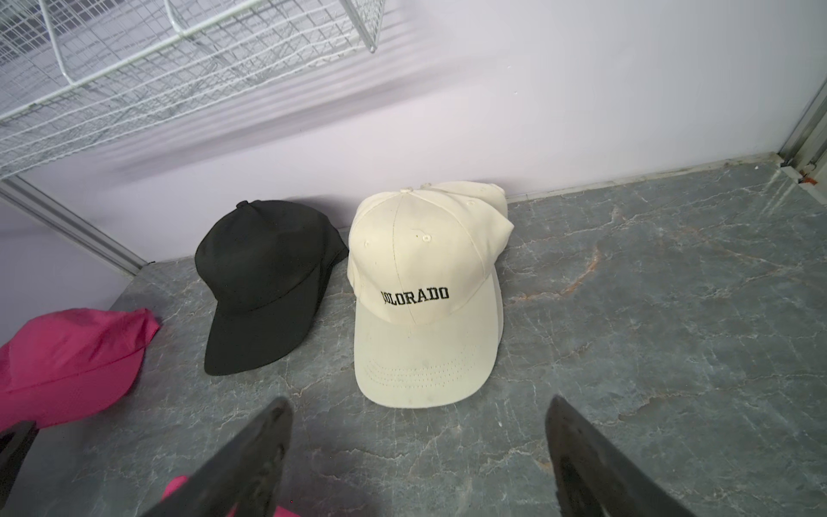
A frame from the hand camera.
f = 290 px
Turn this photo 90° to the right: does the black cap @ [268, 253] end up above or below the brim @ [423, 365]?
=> above
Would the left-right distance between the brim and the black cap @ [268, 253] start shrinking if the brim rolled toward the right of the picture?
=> no
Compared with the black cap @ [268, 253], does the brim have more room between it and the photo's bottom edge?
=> no
